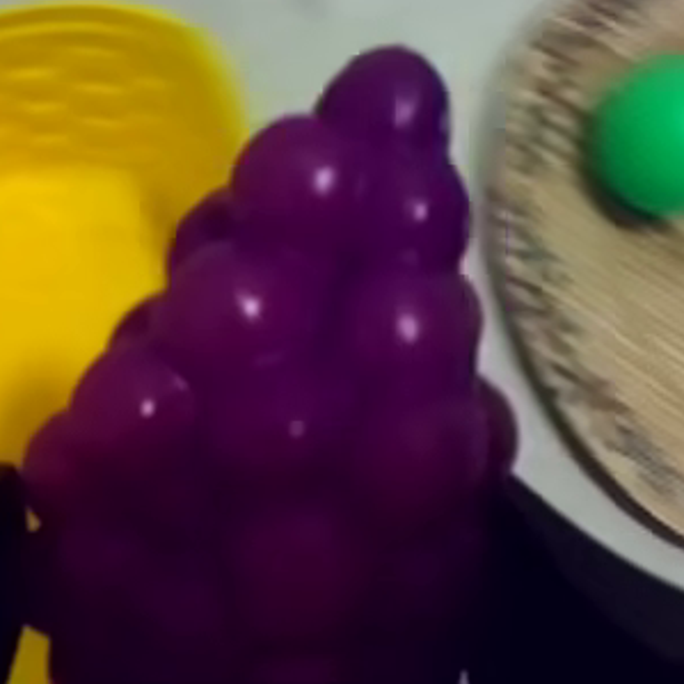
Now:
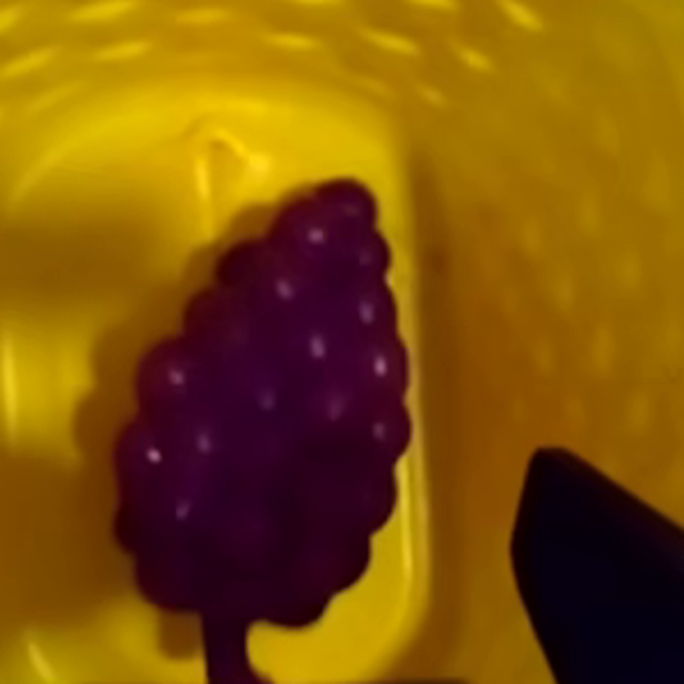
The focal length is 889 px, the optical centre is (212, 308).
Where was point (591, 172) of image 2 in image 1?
[212, 164]
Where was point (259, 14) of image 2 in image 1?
[24, 125]
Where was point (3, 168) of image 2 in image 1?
out of view
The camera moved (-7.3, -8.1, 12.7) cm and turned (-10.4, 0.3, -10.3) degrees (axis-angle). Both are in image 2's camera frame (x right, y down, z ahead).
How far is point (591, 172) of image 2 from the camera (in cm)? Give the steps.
Same point in image 1: (212, 164)
Lens distortion: too large to triangulate
Depth ≈ 18.7 cm
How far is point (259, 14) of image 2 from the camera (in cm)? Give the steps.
Same point in image 1: (24, 125)
Lens distortion: too large to triangulate
Depth ≈ 21.8 cm
